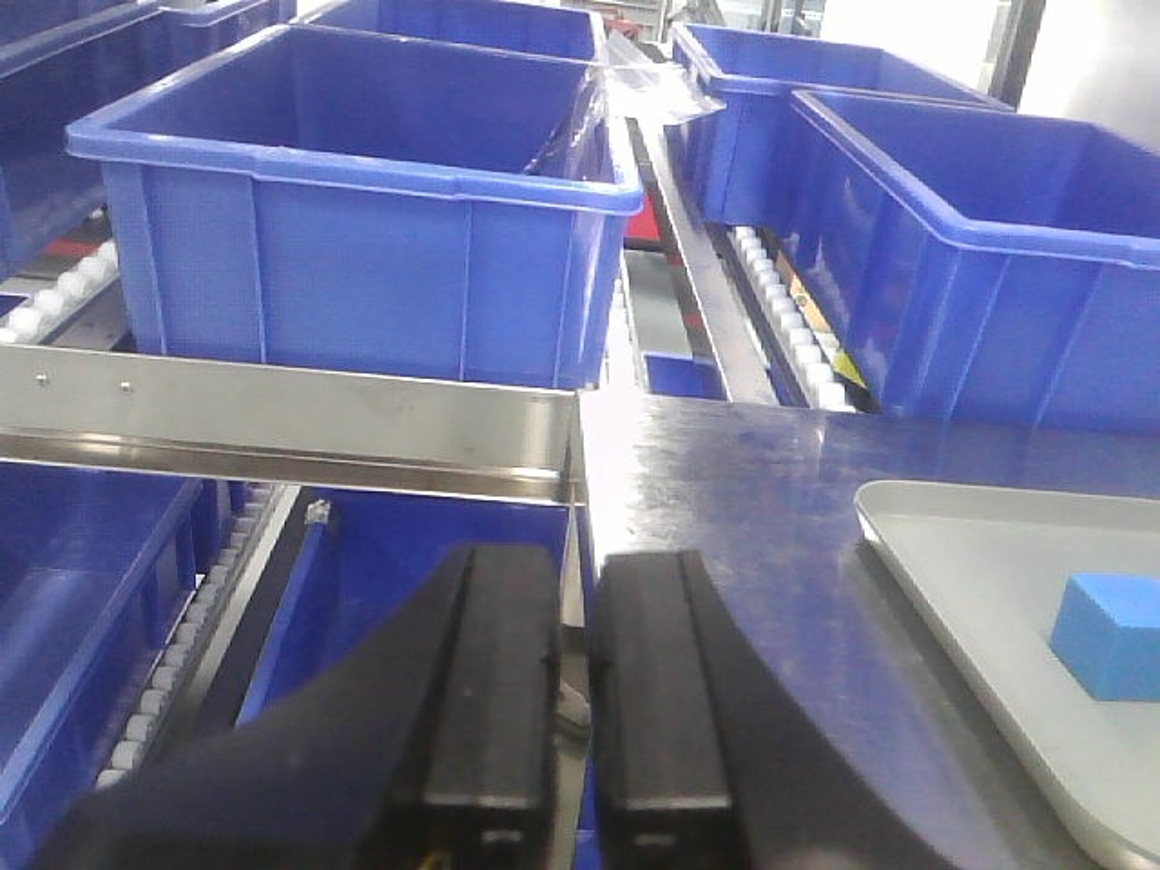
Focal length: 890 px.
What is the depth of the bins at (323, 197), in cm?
54.6
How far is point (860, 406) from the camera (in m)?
0.691
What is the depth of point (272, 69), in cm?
86.3
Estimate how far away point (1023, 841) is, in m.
0.290
